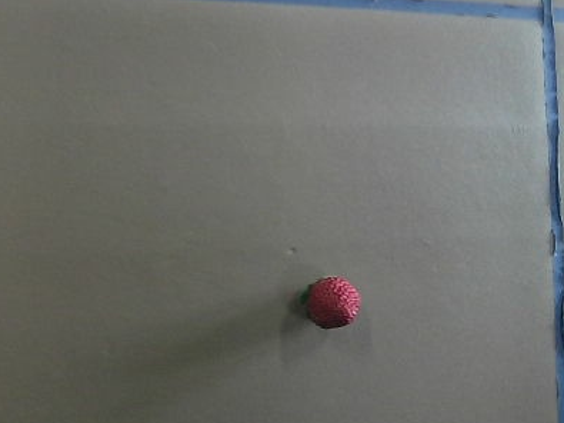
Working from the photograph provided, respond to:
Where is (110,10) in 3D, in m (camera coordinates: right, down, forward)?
(-0.099, -0.117, 0.375)

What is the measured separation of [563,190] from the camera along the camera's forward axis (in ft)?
1.579

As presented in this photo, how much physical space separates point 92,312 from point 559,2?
382 millimetres

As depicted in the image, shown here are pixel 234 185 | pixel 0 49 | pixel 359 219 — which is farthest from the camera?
pixel 359 219

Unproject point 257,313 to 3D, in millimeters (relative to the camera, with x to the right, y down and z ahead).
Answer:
(-15, 61, 403)

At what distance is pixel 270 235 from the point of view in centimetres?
40.6

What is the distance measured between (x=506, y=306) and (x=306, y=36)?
22.3 centimetres

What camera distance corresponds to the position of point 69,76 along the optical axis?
36.6 cm

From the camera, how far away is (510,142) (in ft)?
1.533

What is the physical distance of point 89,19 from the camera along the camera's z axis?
37.1 cm

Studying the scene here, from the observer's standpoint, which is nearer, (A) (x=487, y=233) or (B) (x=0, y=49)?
(B) (x=0, y=49)

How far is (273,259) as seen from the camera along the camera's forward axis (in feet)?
1.335

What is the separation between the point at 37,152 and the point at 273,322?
0.561 feet

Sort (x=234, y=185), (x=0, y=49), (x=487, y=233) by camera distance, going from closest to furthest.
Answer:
(x=0, y=49), (x=234, y=185), (x=487, y=233)

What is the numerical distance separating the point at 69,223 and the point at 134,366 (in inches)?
3.54

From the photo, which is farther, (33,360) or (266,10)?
(266,10)

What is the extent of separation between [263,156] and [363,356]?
140mm

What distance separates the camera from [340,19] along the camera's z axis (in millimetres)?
425

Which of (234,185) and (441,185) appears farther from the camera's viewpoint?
(441,185)

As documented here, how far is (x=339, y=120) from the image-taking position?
42.4cm

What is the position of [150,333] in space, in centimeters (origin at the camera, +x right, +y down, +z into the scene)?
(-7.6, 7.0, 38.0)

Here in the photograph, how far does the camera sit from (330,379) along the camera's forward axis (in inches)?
16.48

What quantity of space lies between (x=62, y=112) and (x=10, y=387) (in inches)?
6.10
